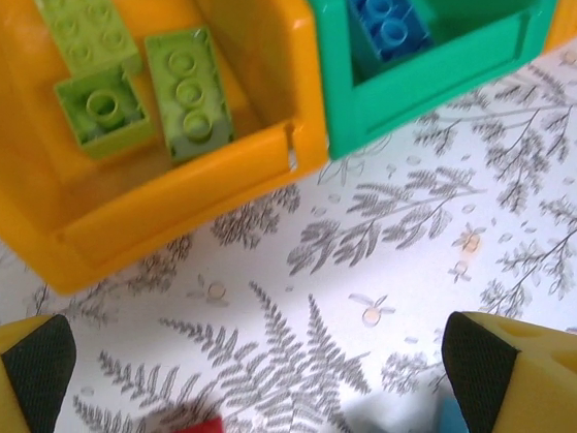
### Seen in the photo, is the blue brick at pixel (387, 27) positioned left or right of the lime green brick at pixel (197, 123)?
right

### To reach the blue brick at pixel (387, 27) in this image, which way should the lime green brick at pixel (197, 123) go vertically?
up

